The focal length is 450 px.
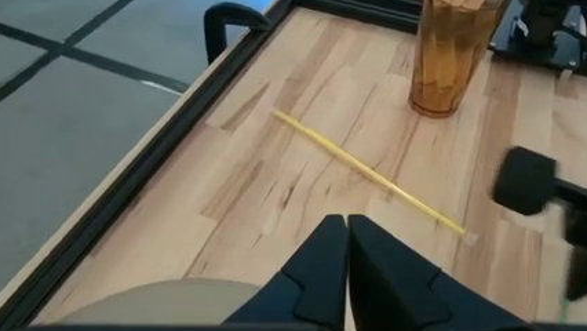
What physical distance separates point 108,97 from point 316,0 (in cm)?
137.8

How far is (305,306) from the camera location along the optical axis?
63 mm

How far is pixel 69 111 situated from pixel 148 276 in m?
1.589

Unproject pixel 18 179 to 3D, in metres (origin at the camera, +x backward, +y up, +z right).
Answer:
(-1.556, -0.050, -0.945)

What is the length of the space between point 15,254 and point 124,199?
1.159 m

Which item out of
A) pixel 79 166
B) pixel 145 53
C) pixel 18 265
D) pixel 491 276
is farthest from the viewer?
pixel 145 53

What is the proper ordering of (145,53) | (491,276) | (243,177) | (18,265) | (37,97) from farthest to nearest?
(145,53) → (37,97) → (18,265) → (243,177) → (491,276)

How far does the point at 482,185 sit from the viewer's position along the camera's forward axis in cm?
48.2

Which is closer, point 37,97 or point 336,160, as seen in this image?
point 336,160

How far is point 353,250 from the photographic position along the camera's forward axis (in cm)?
9.0

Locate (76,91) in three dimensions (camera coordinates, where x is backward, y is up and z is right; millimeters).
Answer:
(-1852, 303, -891)

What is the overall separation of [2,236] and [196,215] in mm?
1264

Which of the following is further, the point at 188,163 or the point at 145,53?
the point at 145,53

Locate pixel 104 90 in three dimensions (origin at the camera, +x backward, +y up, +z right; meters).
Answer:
(-1.861, 0.311, -0.782)

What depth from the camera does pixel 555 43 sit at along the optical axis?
24.26 inches

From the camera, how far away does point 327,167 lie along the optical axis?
0.498 m

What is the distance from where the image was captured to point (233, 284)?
406 mm

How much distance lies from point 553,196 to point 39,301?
1.394 feet

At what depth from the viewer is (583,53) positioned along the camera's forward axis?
23.88 inches

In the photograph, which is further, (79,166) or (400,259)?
(79,166)

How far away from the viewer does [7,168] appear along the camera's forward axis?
1586 mm

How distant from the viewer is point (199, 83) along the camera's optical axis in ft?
1.875

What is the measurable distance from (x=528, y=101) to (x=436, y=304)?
592 millimetres
